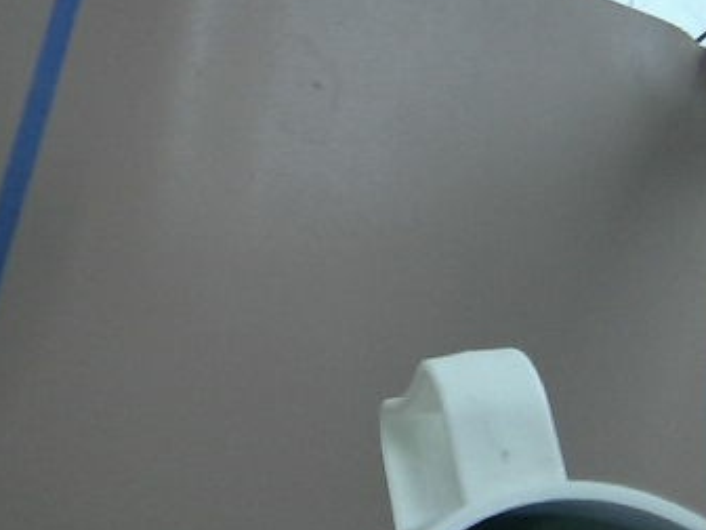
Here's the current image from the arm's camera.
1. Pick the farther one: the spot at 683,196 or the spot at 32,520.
The spot at 683,196
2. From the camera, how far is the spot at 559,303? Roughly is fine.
Approx. 0.50 metres
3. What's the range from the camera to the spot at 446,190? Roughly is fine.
Approx. 0.48 metres
